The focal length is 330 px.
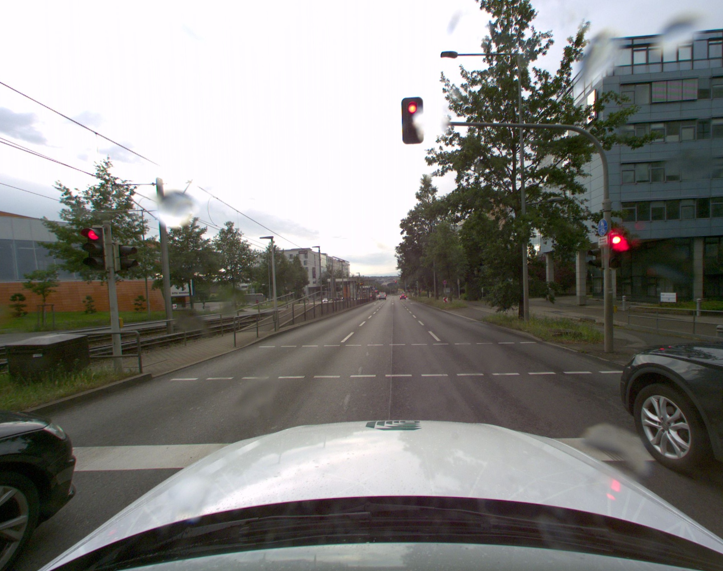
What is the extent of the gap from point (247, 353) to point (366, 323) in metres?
9.79

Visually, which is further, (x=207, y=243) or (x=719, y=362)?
(x=207, y=243)

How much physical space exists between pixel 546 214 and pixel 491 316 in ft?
22.5

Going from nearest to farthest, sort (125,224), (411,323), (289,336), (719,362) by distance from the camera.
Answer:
(719,362)
(289,336)
(411,323)
(125,224)

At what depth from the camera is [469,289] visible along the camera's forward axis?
5067cm

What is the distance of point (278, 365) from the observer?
774 cm

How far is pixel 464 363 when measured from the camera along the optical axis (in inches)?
283

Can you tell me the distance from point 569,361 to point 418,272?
1680 inches

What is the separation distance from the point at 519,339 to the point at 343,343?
5883 mm

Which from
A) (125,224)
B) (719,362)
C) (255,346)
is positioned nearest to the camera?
(719,362)

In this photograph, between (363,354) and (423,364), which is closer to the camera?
(423,364)

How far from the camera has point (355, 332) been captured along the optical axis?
14.2m

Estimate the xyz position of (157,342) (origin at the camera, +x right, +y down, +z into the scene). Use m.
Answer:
(-7.22, 2.04, 12.39)

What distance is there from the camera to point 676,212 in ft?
96.2

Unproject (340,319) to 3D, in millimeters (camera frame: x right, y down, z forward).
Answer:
(-1334, 2272, 22103)

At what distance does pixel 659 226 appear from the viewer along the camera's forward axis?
27.1 m

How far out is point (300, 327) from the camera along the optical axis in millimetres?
17015

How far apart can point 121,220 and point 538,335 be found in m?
34.0

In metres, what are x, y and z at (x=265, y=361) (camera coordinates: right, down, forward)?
(-2.31, 1.86, 8.28)

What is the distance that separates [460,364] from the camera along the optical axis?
7.12m

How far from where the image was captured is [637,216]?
27.3m

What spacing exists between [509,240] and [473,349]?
973 centimetres
